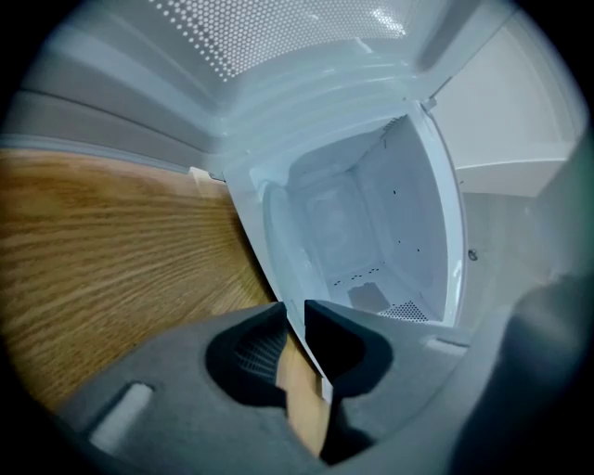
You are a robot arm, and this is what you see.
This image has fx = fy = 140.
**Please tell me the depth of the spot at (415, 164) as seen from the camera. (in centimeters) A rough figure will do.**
12 centimeters

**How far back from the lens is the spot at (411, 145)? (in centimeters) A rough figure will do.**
11 centimeters

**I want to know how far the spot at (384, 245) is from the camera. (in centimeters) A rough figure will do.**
32 centimeters

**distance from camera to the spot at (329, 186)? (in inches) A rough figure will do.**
14 inches

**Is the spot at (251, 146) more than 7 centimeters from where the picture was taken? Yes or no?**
Yes

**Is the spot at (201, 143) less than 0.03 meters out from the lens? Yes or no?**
No

